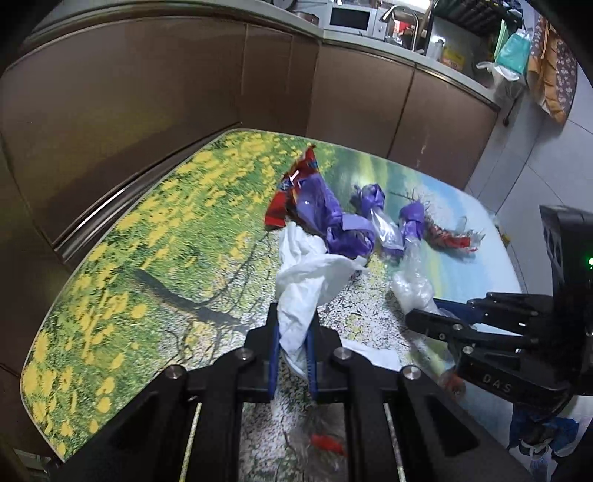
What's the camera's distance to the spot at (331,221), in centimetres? 21.3
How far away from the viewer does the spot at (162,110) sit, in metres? 0.317
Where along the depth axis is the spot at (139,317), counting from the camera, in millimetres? 152
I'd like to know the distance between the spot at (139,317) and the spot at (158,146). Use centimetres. 35.6
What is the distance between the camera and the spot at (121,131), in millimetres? 258
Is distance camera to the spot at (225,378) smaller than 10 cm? Yes.
